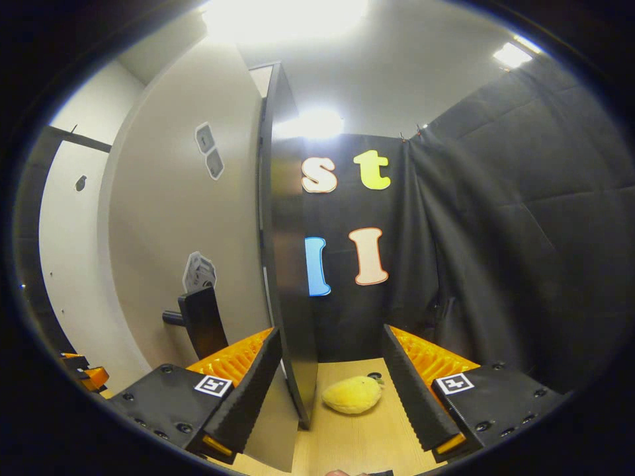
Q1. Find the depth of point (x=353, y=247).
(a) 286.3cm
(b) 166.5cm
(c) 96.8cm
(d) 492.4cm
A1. (c)

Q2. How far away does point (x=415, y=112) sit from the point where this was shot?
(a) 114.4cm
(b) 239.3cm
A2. (a)

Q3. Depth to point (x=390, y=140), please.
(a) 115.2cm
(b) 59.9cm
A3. (a)

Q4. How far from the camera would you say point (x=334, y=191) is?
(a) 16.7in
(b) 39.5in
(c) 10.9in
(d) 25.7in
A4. (b)

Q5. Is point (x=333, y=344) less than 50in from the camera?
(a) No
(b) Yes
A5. (b)

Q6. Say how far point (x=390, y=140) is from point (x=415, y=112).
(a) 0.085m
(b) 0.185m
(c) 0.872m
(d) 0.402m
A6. (d)

